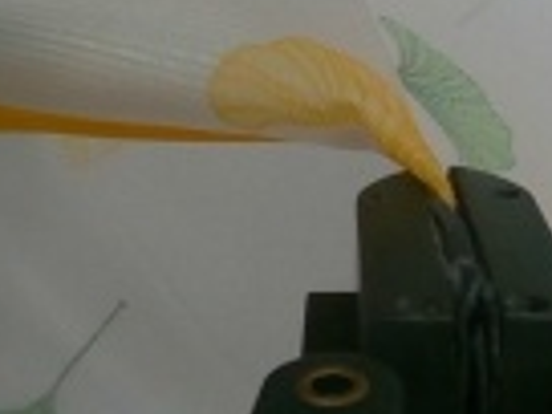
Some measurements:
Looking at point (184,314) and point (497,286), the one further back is point (184,314).
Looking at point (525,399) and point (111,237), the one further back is point (111,237).
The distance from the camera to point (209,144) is 246 mm.
